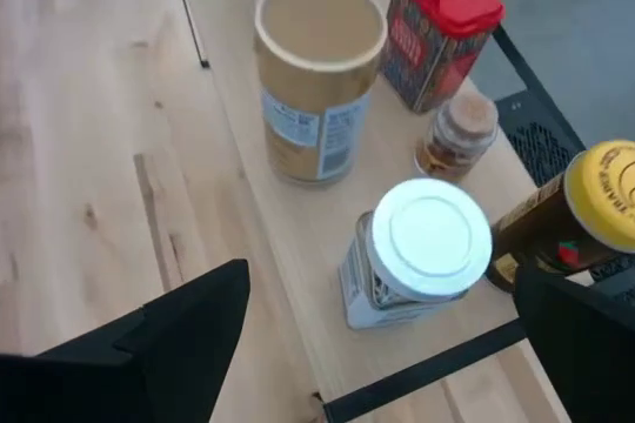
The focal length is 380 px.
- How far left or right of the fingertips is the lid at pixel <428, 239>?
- Right by 1.8 cm.
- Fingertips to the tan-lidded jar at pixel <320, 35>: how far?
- 11.6 cm.
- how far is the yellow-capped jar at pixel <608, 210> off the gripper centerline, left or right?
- Right by 9.5 cm.
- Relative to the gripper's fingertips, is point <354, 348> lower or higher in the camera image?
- Lower.
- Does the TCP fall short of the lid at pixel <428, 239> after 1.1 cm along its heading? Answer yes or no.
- Yes.
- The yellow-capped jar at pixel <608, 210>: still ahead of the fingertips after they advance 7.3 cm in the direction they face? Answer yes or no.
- No.
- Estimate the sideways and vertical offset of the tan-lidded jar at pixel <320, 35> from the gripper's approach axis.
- Left by 2.3 cm, up by 7.1 cm.
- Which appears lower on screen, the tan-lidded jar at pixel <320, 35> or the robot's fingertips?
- The robot's fingertips.
